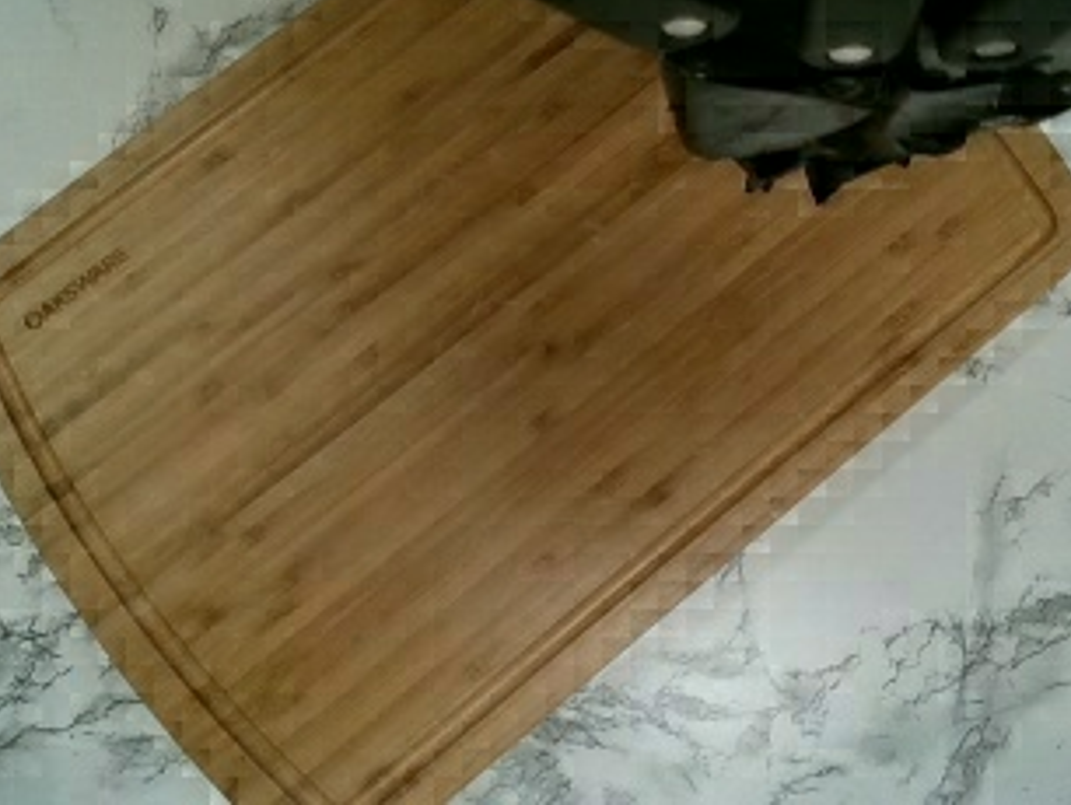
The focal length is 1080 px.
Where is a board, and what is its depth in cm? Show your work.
Location: (421, 421)
Edge pixels: (270, 39), (716, 564)
Apparent span = √((716 - 270)² + (564 - 39)²) = 689 px
True span ≈ 29.0 cm
Distance from the camera = focal length × true span / apparent span = 1080 × 29.0 / 689 = 45.5 cm
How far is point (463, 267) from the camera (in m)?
0.440
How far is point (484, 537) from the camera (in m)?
0.417
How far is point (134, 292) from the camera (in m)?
0.446
